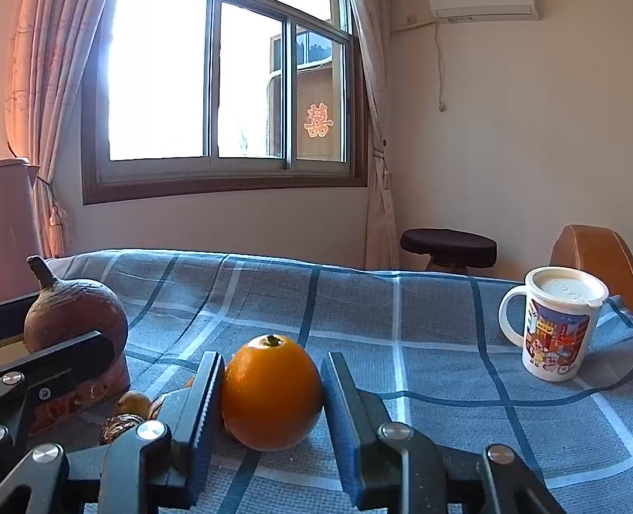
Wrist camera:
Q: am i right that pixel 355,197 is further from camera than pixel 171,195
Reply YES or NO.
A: YES
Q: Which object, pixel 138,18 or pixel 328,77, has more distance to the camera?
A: pixel 328,77
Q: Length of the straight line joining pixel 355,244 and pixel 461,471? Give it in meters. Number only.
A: 2.40
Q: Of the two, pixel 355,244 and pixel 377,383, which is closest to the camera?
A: pixel 377,383
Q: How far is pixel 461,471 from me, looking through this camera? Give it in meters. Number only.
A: 0.07
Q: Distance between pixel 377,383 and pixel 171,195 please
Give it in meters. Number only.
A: 1.27
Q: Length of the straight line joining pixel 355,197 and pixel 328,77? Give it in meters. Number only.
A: 0.84
